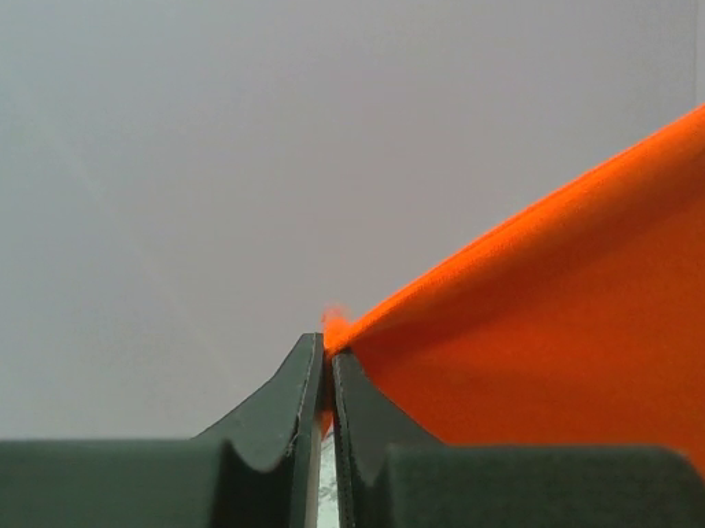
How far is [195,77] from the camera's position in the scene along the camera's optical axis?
1.767ft

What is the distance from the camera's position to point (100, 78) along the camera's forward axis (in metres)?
0.51

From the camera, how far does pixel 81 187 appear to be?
0.52 meters

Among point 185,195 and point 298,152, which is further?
point 298,152

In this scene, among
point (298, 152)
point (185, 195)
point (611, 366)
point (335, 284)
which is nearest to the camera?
point (611, 366)

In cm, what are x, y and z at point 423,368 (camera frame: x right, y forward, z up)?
(2.0, 15.2, -2.9)

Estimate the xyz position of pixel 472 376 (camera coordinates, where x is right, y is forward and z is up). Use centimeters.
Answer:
(3.5, 15.6, -3.3)

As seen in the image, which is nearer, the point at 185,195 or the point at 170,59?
the point at 170,59

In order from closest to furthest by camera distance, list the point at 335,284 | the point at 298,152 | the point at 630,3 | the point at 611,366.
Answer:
the point at 611,366 → the point at 298,152 → the point at 335,284 → the point at 630,3

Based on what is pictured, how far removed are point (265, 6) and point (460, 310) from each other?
1.654 feet

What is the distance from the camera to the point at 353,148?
634mm

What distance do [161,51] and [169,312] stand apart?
10.81 inches

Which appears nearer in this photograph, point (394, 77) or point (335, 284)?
point (394, 77)

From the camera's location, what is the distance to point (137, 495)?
3.0 cm

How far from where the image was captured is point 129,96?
0.52 metres

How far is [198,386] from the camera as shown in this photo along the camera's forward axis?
655 mm

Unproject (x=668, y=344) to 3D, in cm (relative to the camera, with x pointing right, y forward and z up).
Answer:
(9.3, 16.0, -2.4)

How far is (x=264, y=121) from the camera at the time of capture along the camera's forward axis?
1.902 feet

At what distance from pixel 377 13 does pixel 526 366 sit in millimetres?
537

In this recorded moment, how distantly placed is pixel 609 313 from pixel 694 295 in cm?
2.3

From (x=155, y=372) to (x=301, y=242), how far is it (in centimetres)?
23.1

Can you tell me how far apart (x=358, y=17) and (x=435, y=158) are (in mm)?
193

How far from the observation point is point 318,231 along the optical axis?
651 millimetres
